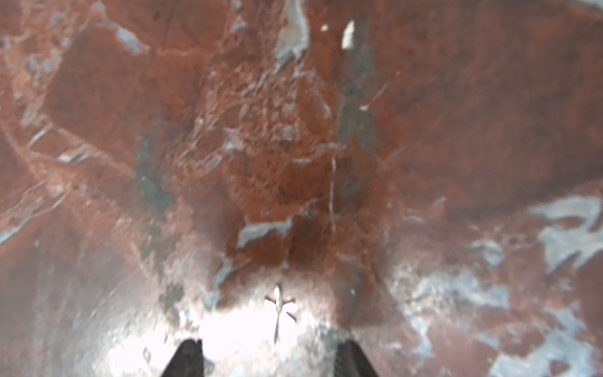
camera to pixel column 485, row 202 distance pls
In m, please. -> 0.100
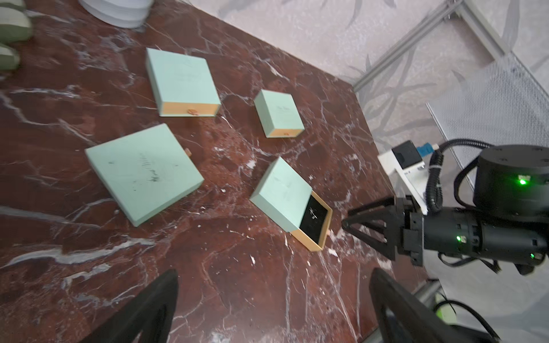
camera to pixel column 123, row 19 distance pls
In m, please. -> 0.309
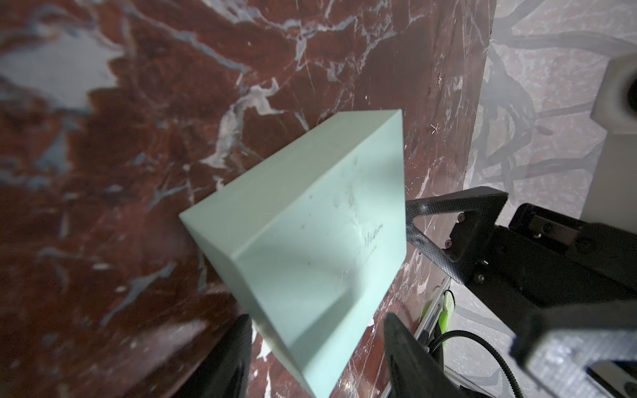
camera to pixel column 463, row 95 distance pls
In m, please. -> 0.338
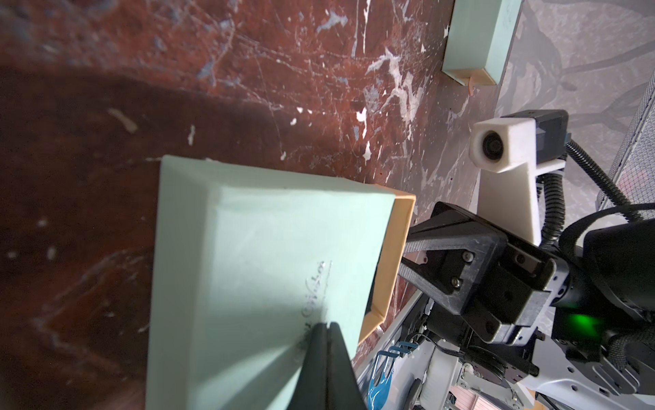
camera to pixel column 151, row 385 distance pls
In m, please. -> 0.077
